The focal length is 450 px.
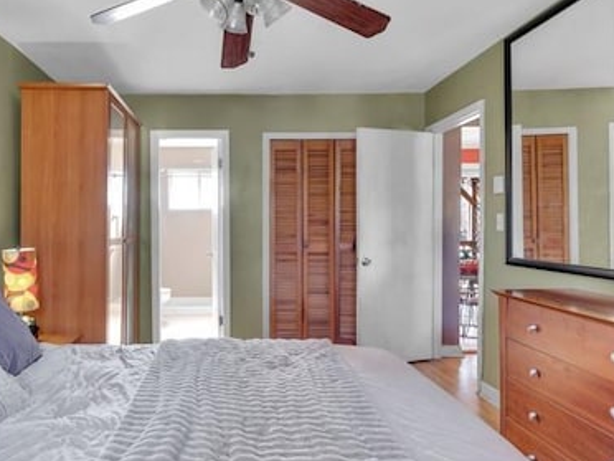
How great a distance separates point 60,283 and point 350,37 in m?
2.46

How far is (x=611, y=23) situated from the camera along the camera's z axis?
2431mm

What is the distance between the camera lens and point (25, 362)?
5.30ft

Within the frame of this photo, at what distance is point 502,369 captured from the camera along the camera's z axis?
251cm

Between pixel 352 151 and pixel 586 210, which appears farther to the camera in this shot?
pixel 352 151

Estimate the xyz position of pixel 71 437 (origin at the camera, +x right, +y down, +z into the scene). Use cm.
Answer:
(-62, 55, 109)

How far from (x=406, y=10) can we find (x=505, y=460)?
2.34 m

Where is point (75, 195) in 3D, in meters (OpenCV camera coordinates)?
(-1.52, -0.23, 2.70)

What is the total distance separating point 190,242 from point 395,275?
3212 mm

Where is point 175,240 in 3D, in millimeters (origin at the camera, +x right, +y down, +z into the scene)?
(-1916, 146, 6229)

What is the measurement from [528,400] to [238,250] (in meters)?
2.57

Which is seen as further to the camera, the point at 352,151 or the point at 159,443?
the point at 352,151

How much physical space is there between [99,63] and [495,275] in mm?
3225

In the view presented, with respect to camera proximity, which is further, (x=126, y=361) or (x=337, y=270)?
(x=337, y=270)

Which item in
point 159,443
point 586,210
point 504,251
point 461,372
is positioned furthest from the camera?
point 461,372

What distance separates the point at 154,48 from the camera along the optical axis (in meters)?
2.91

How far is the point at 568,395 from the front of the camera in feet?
6.78

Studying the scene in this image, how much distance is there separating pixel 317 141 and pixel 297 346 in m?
2.65

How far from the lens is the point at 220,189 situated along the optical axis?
13.6 ft

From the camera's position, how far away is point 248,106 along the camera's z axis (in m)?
4.17

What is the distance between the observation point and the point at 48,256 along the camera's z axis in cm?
267

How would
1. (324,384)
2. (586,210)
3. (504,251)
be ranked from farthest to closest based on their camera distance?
(504,251), (586,210), (324,384)

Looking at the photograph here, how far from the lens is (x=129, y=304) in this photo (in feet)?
11.3
